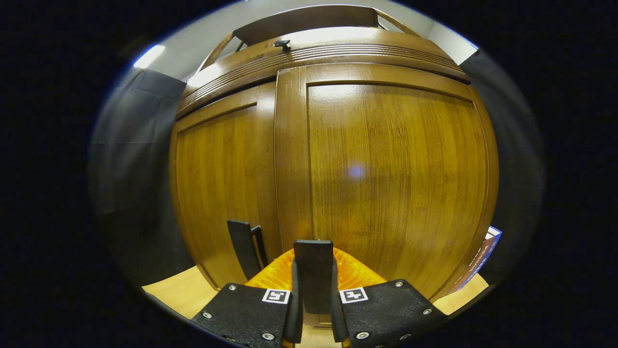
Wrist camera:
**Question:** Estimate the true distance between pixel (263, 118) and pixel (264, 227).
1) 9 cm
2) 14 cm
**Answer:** 2) 14 cm

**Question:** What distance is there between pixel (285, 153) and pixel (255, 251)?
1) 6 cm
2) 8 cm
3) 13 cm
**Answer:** 3) 13 cm

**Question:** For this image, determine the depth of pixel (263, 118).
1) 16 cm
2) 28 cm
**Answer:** 1) 16 cm

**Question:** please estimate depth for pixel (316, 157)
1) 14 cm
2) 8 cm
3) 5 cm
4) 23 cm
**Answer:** 1) 14 cm

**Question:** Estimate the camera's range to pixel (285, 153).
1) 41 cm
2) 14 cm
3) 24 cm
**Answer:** 2) 14 cm

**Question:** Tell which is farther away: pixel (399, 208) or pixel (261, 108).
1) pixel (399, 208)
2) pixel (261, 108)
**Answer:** 2) pixel (261, 108)

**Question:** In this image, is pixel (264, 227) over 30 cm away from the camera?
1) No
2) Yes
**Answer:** 1) No

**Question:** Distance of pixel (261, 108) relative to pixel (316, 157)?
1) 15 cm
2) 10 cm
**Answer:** 2) 10 cm

